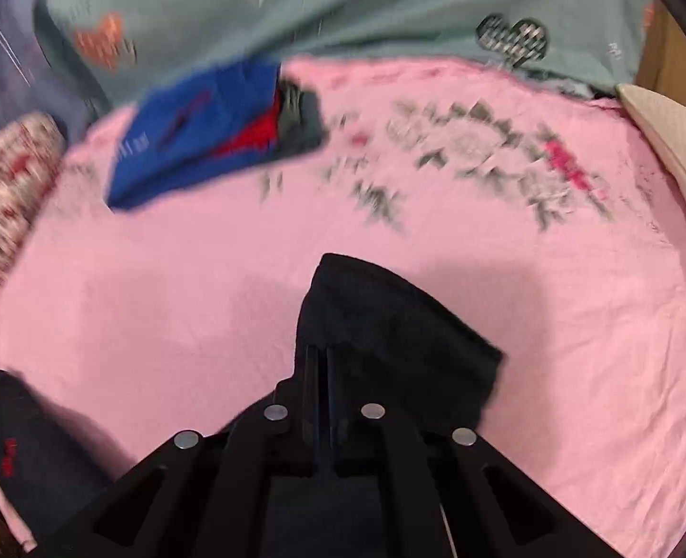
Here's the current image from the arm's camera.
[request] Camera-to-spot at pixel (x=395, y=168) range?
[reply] About 24 centimetres from the camera.
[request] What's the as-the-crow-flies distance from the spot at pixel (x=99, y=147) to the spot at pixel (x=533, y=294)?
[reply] Best guess: 71 centimetres.
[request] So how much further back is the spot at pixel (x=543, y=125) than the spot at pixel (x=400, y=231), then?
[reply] Roughly 6 centimetres farther from the camera.
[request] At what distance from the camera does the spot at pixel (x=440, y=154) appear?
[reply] It's roughly 25 centimetres from the lens.
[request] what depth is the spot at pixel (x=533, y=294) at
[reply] 17 centimetres or so.
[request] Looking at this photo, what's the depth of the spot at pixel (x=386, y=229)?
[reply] I'd say 21 centimetres.
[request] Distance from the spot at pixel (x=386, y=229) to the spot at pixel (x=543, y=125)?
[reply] roughly 27 centimetres
